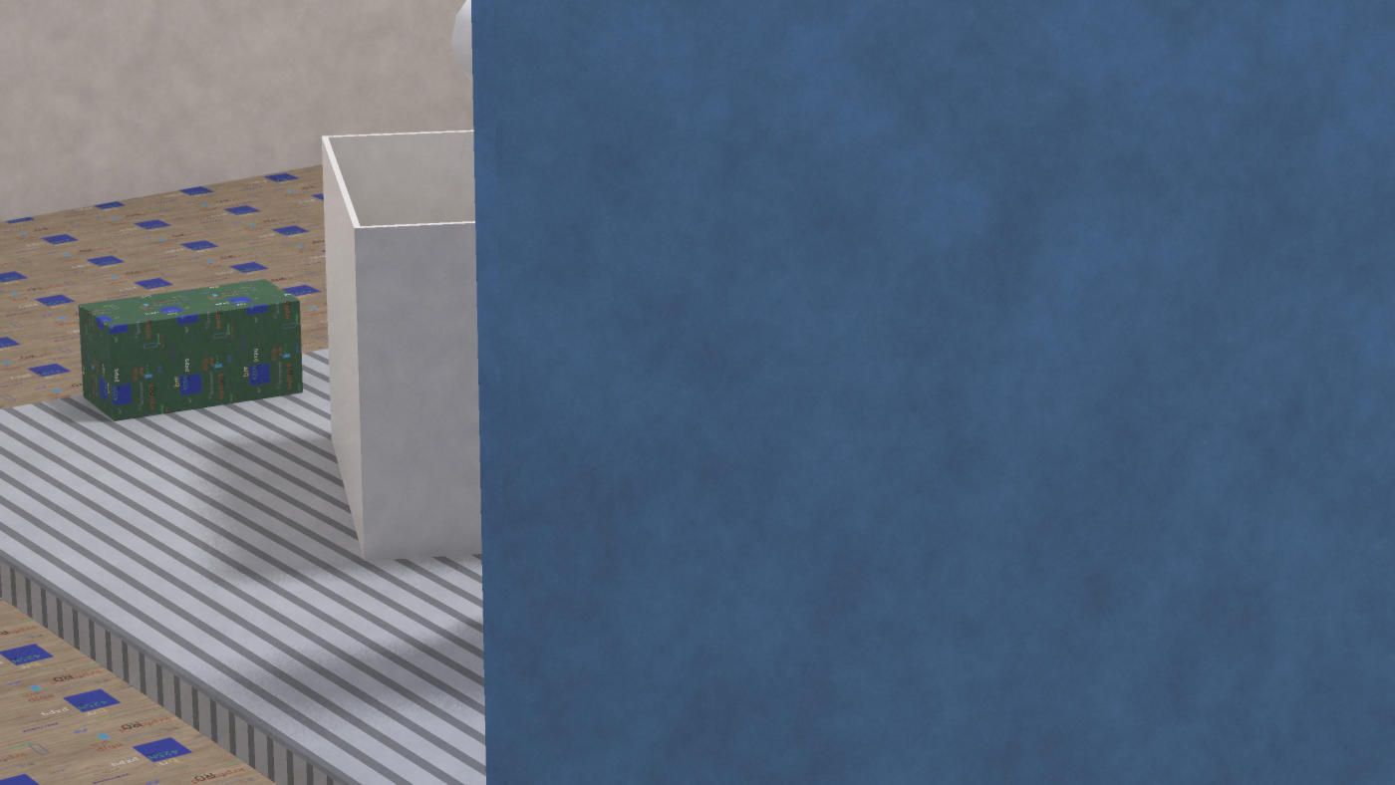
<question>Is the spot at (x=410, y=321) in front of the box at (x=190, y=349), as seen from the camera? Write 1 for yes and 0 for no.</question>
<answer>1</answer>
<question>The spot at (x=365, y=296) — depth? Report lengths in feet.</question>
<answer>Roughly 7.2 feet</answer>
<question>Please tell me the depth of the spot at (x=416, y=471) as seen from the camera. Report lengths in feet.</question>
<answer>Roughly 7.3 feet</answer>
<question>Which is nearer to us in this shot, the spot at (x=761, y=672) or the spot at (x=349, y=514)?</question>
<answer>The spot at (x=761, y=672)</answer>
